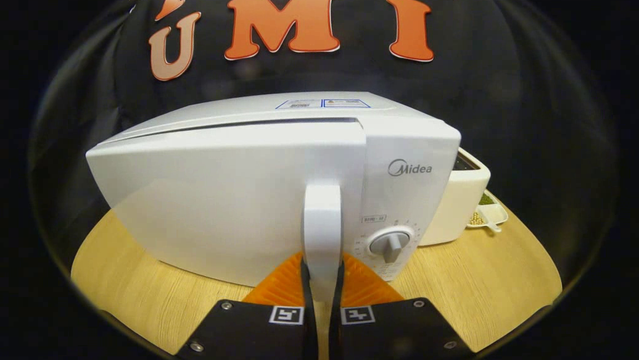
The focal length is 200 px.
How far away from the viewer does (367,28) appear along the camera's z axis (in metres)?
0.402

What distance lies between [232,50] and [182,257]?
0.625m

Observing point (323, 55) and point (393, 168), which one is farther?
point (323, 55)

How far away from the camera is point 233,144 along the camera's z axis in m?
0.109

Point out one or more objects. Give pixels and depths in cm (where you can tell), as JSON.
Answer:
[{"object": "cream-coloured appliance", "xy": [462, 200], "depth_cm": 22.7}, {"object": "round dial", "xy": [391, 244], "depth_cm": 14.9}, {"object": "wooden table", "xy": [475, 287]}, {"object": "small white tray", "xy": [490, 213], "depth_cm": 30.9}, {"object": "vertical white handle", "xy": [322, 231], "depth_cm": 10.7}, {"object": "white microwave", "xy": [227, 200], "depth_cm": 13.3}]

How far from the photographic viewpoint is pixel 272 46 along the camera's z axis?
0.448 m

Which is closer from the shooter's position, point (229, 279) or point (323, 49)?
point (229, 279)

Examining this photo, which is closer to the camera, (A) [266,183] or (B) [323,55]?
(A) [266,183]

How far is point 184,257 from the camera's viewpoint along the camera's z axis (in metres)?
0.199

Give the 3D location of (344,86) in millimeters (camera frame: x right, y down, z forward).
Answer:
(71, -304, 518)

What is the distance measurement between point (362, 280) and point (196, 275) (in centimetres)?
29.3

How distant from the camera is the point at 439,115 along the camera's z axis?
21.23 inches

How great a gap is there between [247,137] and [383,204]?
0.335 feet

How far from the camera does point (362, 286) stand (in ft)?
0.314

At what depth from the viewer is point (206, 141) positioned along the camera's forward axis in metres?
0.110

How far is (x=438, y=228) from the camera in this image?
10.18 inches

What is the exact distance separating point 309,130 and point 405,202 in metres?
0.088

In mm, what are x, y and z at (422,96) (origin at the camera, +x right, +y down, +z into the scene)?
(318, -290, 513)
